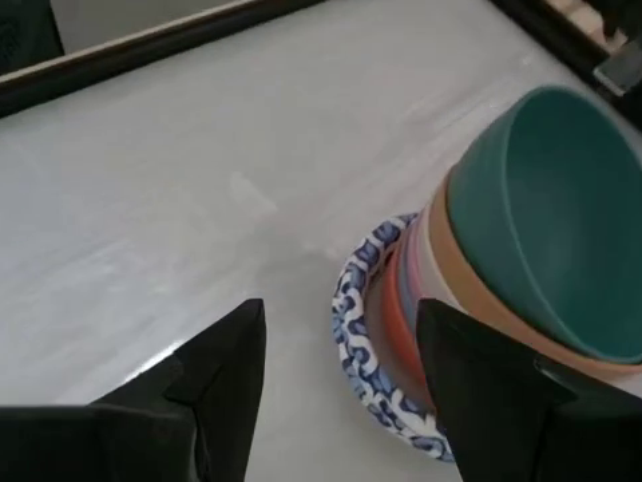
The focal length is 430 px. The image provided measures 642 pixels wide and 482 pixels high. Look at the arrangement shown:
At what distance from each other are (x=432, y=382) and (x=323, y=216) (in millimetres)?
321

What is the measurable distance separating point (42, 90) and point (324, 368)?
13.97 inches

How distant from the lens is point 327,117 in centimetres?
47.6

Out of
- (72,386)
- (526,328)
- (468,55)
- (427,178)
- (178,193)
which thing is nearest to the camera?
(526,328)

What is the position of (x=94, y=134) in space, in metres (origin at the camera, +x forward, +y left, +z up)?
(0.383, 0.206, 0.097)

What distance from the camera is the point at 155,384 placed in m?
0.064

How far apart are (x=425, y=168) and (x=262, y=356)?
0.419 meters

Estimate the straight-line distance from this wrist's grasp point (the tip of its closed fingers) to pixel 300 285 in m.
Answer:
0.261

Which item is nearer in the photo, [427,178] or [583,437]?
[583,437]

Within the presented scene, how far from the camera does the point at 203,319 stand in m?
0.331

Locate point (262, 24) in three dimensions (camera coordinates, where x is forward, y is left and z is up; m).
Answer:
(0.521, 0.071, 0.261)

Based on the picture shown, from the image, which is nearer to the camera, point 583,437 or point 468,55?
point 583,437

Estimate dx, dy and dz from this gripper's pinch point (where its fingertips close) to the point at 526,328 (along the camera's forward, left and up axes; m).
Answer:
(0.085, -0.086, -0.019)

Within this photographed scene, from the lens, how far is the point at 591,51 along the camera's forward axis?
2.228ft

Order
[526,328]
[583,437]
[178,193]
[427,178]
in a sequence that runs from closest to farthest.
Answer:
[583,437]
[526,328]
[178,193]
[427,178]

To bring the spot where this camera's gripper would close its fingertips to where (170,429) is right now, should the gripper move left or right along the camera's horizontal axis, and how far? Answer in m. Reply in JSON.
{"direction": "left", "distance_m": 0.023}

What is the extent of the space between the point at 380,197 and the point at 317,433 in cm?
23.3

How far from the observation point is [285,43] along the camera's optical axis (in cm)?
51.7

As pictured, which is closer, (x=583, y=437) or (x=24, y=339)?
(x=583, y=437)

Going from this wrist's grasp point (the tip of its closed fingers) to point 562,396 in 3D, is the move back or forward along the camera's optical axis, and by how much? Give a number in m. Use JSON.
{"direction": "back", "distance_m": 0.048}

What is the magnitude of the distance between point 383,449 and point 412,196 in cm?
24.7

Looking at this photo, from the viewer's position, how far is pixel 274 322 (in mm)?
347

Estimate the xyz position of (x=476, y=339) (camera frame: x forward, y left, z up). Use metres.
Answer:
(0.082, -0.029, -0.018)

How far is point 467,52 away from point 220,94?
1.224 ft

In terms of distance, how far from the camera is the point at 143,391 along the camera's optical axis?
62 mm

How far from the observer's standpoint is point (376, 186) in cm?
44.9

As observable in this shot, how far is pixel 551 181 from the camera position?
0.279 meters
